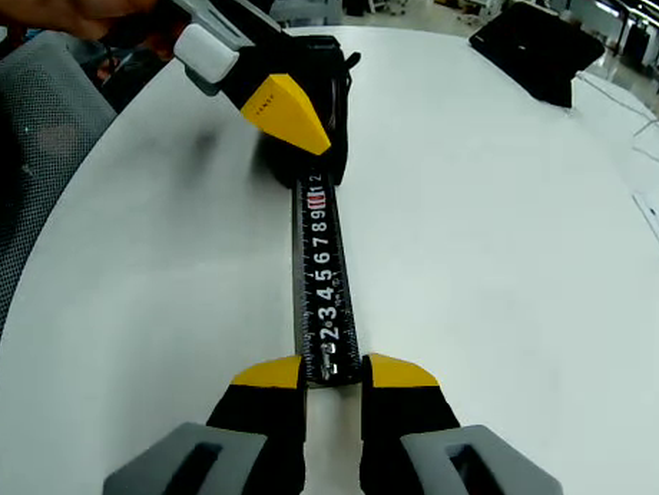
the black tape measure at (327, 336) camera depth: 11.4 centimeters.
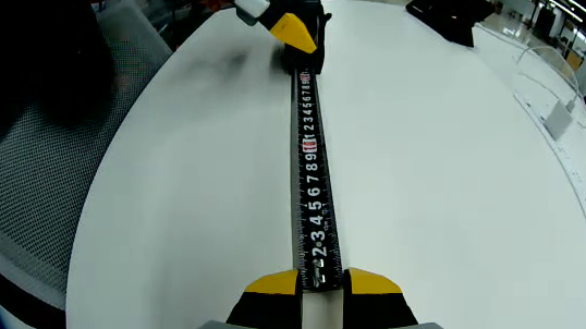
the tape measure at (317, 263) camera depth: 11.3 centimeters.
